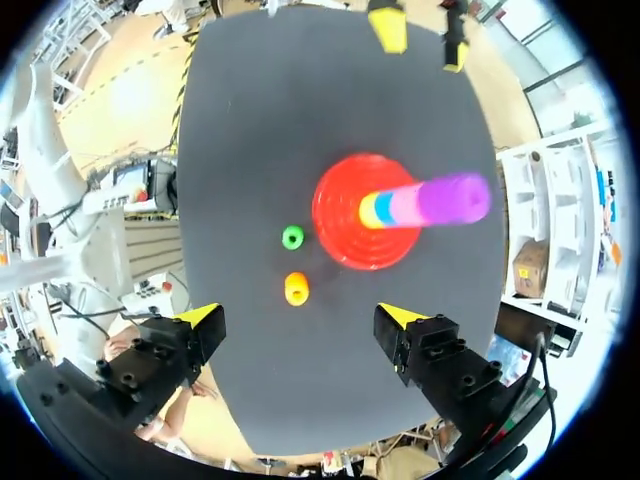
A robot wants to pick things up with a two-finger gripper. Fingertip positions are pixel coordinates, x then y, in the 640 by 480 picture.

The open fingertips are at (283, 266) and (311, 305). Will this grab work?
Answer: Yes

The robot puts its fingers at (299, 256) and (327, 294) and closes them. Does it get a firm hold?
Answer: No

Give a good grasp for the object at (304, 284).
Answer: [[278, 287], [314, 284]]

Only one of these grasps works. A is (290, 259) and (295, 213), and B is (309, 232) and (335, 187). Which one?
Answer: A

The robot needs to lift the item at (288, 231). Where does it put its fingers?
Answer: [[276, 237], [309, 235]]

